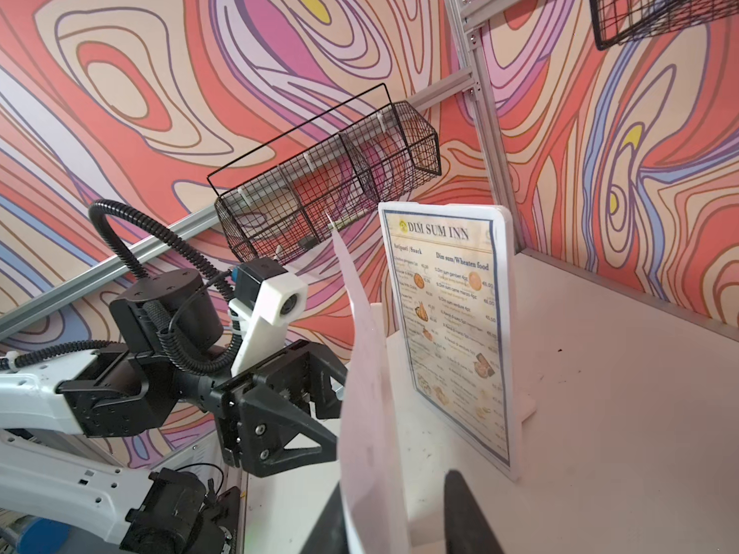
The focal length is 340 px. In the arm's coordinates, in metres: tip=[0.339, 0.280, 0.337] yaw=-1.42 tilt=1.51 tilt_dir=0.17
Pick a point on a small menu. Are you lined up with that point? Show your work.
Small menu: pixel (443, 275)
Where the gripper would land, going straight down: (405, 490)
Offset right in the image ~ 0.014 m
Offset up in the image ~ 0.301 m
Image right, in the arm's axes = (cos(yaw), sin(yaw)) = (cos(-1.42), sin(-1.42)) = (0.150, -0.989)
Image up, in the arm's axes = (-sin(yaw), cos(yaw)) = (0.989, 0.150)
Move = offset right * image right + offset up * image up = 0.014 * (0.150, -0.989) + 0.301 * (0.989, 0.150) = (0.300, 0.031) m
Target = tip + move = (0.339, 0.280) + (0.300, 0.031) = (0.639, 0.311) m
Distance to move = sqrt(0.300**2 + 0.031**2) = 0.302 m
Lined up (within 0.02 m)? 0.302 >= 0.02, so no
